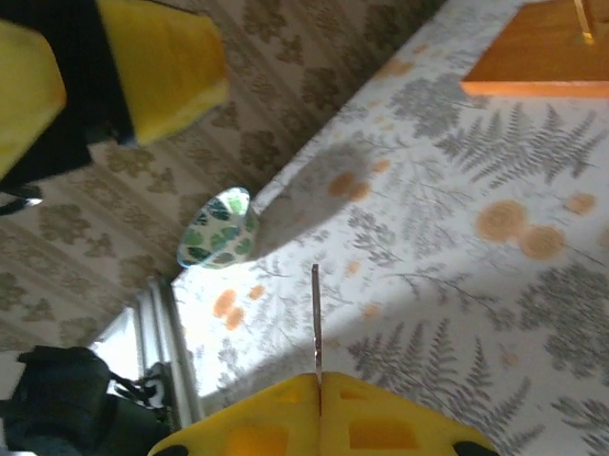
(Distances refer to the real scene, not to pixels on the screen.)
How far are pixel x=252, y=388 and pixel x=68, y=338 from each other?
approx. 453 mm

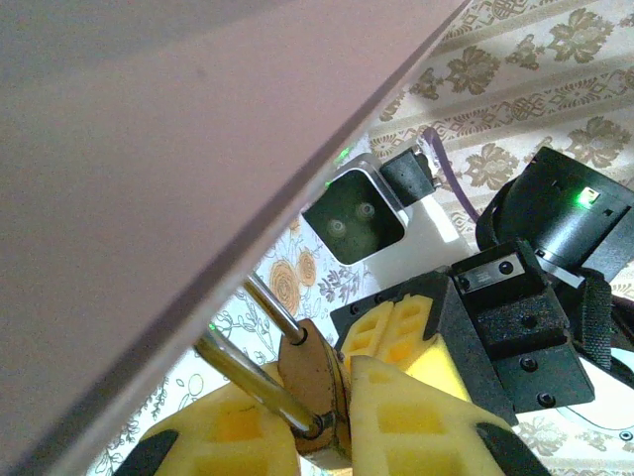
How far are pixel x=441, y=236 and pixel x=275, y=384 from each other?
approx. 138 mm

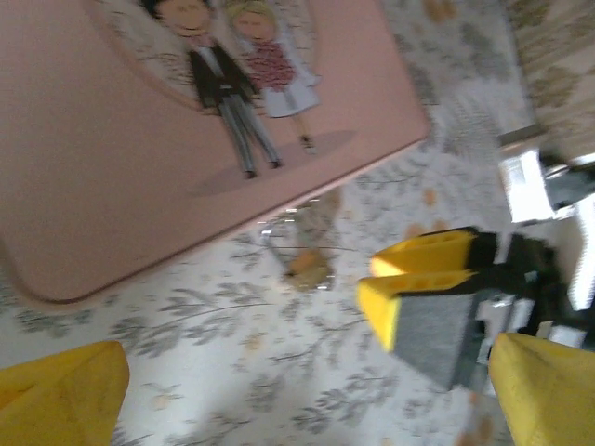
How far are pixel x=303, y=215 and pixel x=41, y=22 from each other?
approx. 192 mm

